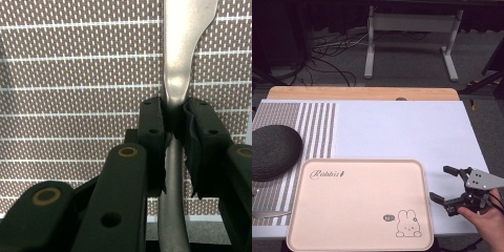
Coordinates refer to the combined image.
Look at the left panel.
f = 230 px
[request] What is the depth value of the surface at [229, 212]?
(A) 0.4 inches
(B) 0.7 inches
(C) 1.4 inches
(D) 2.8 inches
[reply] (D) 2.8 inches
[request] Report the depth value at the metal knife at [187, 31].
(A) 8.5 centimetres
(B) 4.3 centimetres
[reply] (A) 8.5 centimetres
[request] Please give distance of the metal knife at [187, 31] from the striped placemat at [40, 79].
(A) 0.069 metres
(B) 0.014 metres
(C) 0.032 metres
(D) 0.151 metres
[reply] (A) 0.069 metres
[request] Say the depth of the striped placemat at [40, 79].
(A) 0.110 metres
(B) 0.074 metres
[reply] (A) 0.110 metres
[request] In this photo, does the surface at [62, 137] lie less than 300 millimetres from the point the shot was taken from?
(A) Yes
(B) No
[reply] (A) Yes
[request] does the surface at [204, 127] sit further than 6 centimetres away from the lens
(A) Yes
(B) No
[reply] (A) Yes
